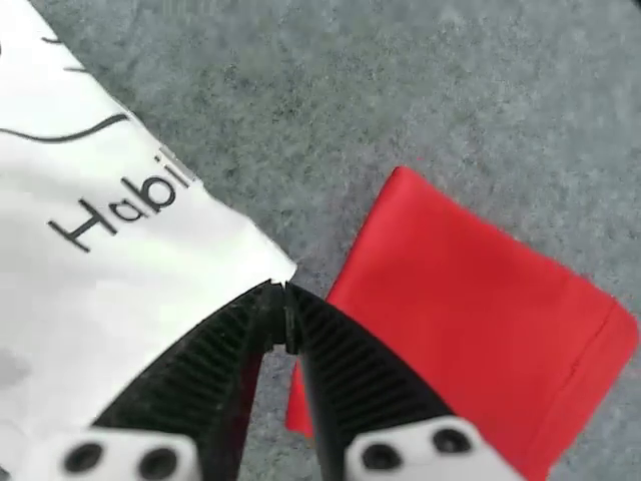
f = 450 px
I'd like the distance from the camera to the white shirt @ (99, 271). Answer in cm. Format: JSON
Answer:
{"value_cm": 18.9}
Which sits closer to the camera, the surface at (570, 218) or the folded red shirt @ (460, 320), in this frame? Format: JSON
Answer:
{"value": "folded red shirt @ (460, 320)"}
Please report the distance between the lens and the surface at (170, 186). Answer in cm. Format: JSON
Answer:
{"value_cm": 20.2}
